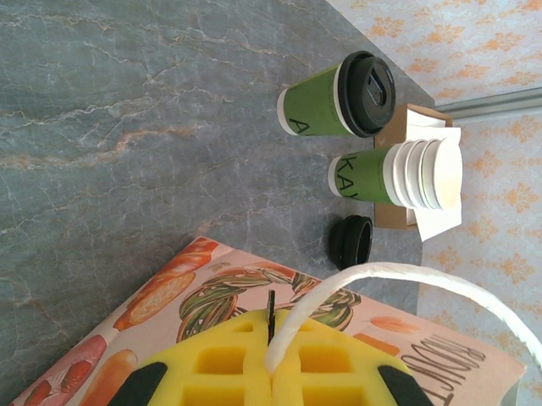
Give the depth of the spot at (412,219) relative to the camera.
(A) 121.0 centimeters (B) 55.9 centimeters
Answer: B
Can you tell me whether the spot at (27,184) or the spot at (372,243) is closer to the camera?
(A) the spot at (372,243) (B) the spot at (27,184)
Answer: B
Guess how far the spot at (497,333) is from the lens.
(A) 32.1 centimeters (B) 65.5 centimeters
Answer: B
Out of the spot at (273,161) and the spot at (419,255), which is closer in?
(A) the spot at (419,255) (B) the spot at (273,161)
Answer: B
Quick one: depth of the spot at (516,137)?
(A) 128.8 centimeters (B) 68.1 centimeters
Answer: B
